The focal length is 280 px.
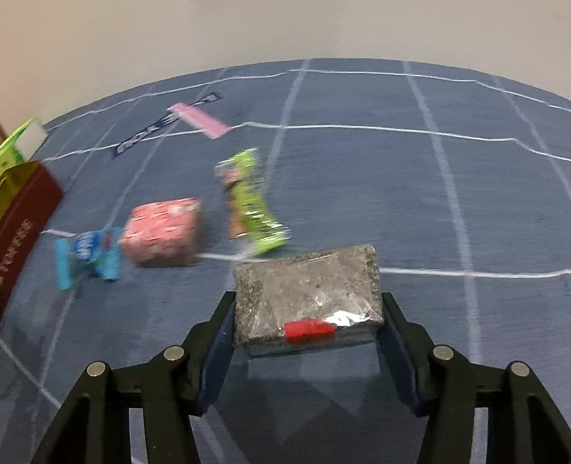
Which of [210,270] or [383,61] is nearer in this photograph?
[210,270]

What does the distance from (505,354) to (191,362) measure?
0.134 m

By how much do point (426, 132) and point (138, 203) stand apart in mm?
235

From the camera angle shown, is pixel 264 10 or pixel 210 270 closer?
pixel 210 270

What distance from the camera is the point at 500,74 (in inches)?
9.79

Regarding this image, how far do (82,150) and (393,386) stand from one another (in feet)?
1.354

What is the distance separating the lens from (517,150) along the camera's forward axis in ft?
0.552

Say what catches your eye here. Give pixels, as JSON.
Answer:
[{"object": "speckled grey clear-wrapped snack block", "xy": [307, 293]}]

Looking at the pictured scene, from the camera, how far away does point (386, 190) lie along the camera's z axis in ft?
0.538

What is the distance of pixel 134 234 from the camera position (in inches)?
5.73

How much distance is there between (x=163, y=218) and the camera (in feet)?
0.483

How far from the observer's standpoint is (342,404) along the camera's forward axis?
100 millimetres

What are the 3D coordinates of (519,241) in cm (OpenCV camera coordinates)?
(13.9, 0.6, 12.5)

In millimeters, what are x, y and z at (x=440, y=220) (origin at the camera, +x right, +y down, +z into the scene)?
(89, -7, 145)

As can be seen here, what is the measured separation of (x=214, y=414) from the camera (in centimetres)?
10.5

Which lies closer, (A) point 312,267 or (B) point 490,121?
(A) point 312,267

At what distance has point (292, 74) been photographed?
28.9 cm

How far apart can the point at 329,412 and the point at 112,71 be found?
0.565 meters
